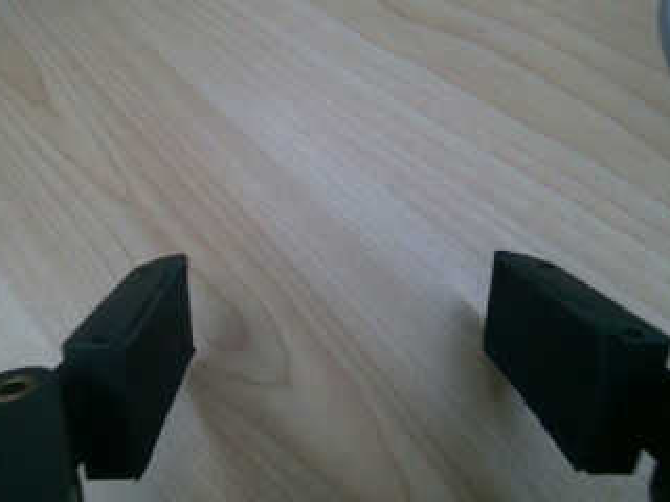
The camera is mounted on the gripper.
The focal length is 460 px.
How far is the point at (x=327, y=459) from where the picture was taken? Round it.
4 in
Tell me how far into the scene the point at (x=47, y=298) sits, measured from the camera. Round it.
4 in
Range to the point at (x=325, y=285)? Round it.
4 in
